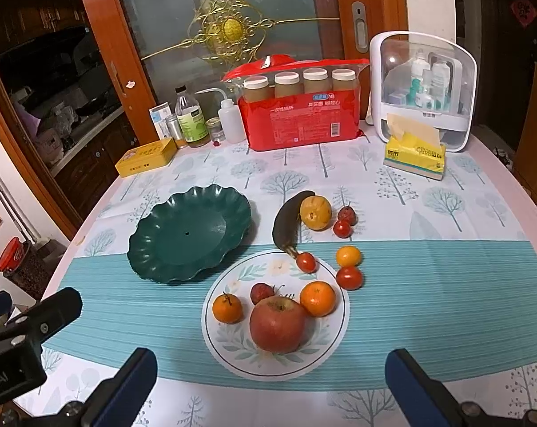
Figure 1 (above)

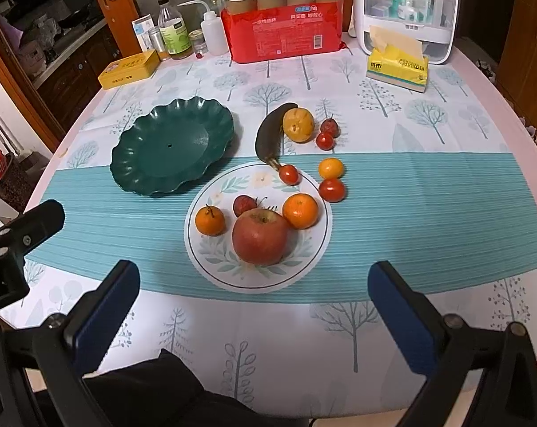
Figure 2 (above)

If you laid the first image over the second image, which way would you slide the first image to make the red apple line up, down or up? up
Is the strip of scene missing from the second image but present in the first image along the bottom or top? top
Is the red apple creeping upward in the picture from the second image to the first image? no
